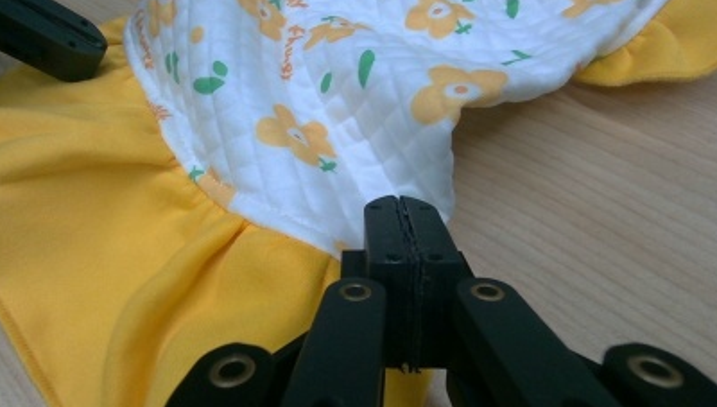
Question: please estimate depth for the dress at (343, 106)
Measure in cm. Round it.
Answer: ~14cm

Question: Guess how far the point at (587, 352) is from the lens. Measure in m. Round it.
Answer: ~0.11m

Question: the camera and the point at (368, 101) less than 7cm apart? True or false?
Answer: False

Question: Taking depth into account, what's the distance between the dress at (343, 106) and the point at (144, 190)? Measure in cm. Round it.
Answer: ~8cm

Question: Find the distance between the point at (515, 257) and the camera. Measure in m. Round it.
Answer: ~0.13m

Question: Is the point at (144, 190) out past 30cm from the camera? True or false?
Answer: False

